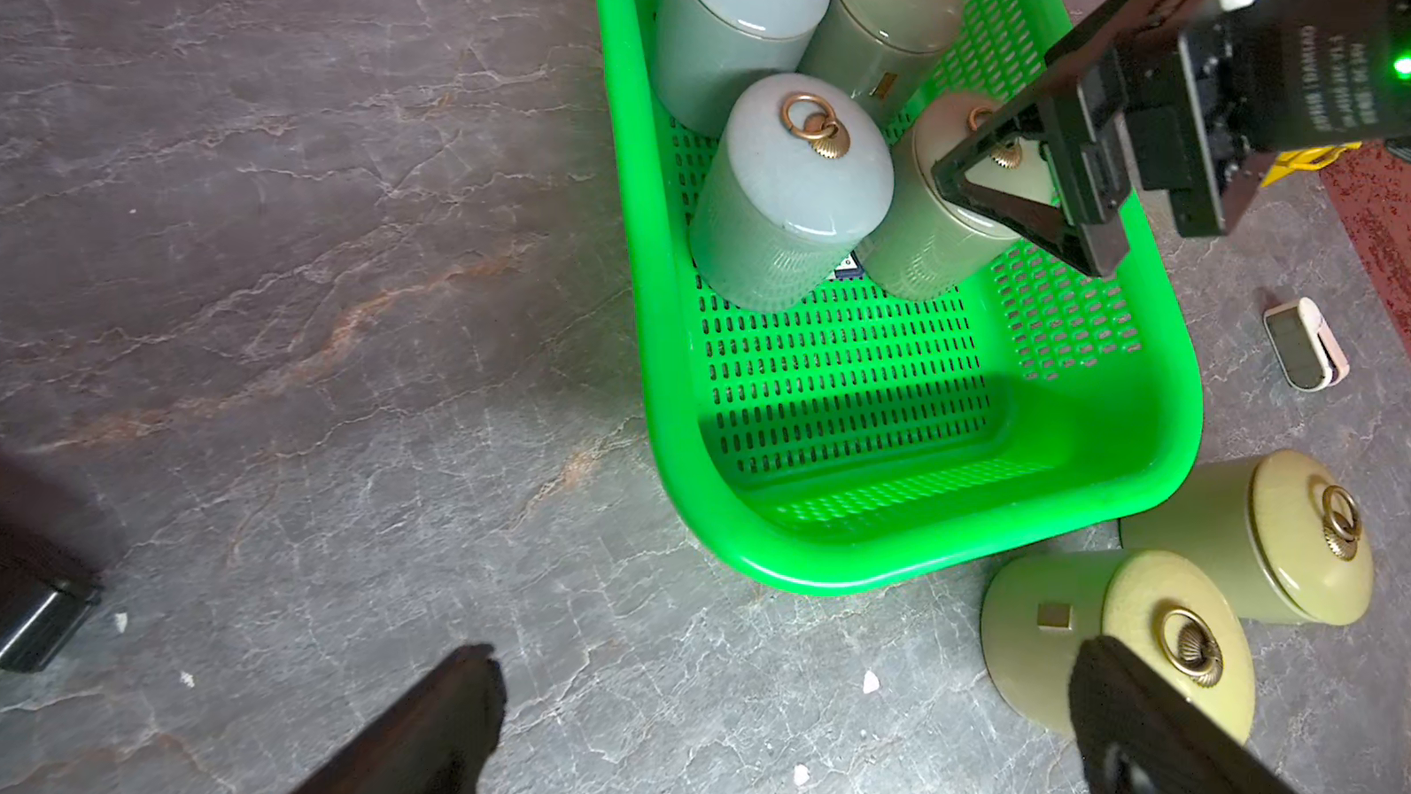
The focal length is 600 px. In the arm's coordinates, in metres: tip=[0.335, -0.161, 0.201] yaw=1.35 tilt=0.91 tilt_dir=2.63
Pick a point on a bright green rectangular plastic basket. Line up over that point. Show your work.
Bright green rectangular plastic basket: at (878, 437)
Where the gripper would land: (634, 621)
Offset right in the image ≈ 0.124 m
Offset up in the image ≈ 0.084 m
Image right, in the arm's axes = (cos(yaw), sin(yaw)) = (cos(1.35), sin(1.35)) = (0.219, 0.976)
Image up, in the arm's axes = (-sin(yaw), cos(yaw)) = (-0.976, 0.219)
Move = offset right × image right + offset up × image up = 0.124 × (0.219, 0.976) + 0.084 × (-0.976, 0.219) = (-0.055, 0.139) m
Goal = tip + move = (0.335, -0.161) + (-0.055, 0.139) = (0.280, -0.022) m
Distance to move = √((-0.055)² + 0.139²) = 0.149 m
Lined up to begin with (within 0.02 m)? 0.149 ≥ 0.02, so no
